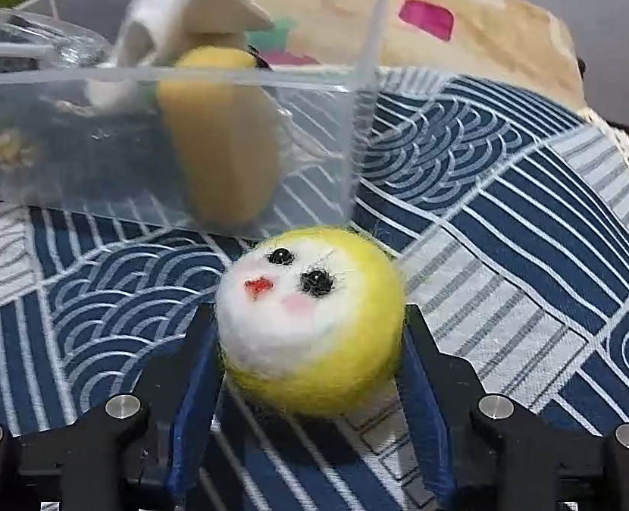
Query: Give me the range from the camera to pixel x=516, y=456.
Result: Roughly 6.8 centimetres.
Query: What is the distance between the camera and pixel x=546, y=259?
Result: Roughly 15.3 centimetres.
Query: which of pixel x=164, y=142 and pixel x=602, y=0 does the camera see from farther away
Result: My answer is pixel x=602, y=0.
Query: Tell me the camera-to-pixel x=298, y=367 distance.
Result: Depth: 10.5 centimetres.
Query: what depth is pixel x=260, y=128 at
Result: The camera is 14.4 centimetres from pixel x=260, y=128.
